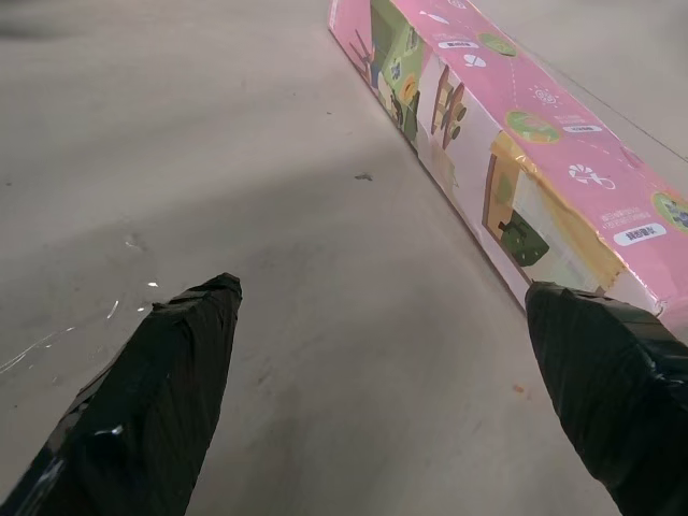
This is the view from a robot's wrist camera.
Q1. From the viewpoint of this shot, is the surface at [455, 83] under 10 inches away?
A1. Yes

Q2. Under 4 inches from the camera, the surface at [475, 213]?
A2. No

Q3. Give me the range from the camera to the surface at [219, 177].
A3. About 7.4 inches

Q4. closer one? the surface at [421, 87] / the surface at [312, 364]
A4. The surface at [312, 364]

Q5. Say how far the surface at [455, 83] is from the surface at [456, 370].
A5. About 4.7 inches

